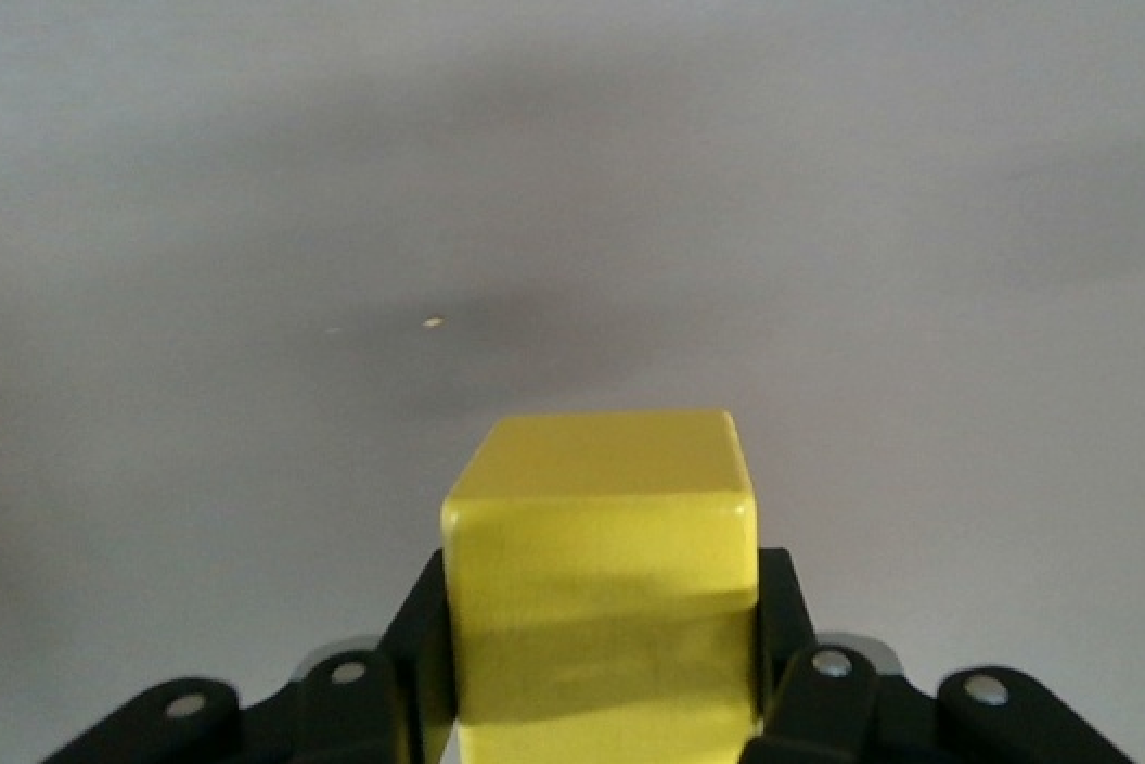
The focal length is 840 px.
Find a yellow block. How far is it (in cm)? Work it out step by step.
Location: (601, 532)
Opposite edges: (449, 603), (755, 595)
Size in the image = sqrt((755 - 449)^2 + (603 - 595)^2) = 306 px
Actual size ≈ 4.8 cm
Depth = focal length * actual size / size in the image = 840 * 4.8 / 306 = 13.2 cm
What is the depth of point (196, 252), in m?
0.359
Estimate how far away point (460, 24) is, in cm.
32.7
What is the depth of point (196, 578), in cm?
41.8
